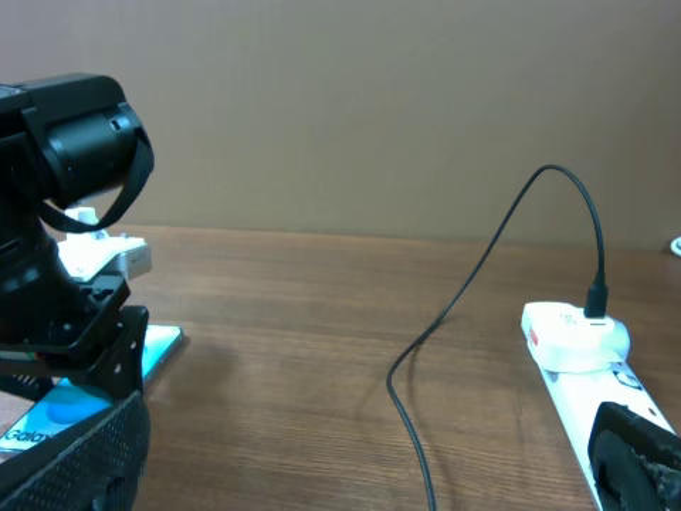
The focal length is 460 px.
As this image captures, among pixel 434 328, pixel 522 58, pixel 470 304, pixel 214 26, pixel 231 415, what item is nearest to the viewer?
pixel 231 415

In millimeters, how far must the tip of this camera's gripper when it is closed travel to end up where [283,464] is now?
240

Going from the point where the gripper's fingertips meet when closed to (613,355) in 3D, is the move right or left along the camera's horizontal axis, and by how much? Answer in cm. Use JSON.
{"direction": "right", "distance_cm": 20.0}

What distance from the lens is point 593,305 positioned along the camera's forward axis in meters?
0.346

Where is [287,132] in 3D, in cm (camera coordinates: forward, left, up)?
(61.0, 6.9, 16.1)

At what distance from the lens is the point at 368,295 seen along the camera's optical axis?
1.632ft

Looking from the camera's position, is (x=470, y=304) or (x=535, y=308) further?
(x=470, y=304)

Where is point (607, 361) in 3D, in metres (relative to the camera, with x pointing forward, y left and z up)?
(0.333, -0.202, -0.080)

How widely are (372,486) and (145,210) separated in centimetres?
55.5

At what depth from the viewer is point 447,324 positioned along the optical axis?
0.446 metres

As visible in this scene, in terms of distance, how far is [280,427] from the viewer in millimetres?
336

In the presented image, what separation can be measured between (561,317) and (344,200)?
356 millimetres

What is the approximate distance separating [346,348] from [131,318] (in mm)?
180

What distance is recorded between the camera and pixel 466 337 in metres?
0.426

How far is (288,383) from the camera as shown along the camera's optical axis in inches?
14.89

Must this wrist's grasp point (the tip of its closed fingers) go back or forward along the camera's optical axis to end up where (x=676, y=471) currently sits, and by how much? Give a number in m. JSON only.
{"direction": "back", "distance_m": 0.029}

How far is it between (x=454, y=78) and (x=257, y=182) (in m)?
0.294

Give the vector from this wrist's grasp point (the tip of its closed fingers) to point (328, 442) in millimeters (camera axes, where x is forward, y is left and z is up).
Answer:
(227, 14, -96)

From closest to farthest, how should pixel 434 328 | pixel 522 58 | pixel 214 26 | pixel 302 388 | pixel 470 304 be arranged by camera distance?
pixel 302 388 → pixel 434 328 → pixel 470 304 → pixel 522 58 → pixel 214 26

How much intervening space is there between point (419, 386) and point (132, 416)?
1.002 feet

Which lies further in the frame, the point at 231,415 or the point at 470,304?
the point at 470,304

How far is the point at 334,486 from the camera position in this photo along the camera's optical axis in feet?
0.954

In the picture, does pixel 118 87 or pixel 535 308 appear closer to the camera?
pixel 118 87

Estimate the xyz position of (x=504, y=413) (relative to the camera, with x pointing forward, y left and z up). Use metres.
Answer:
(0.338, -0.123, -0.119)

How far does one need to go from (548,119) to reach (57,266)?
0.525 metres

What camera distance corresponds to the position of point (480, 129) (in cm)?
56.4

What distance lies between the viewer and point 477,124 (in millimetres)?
561
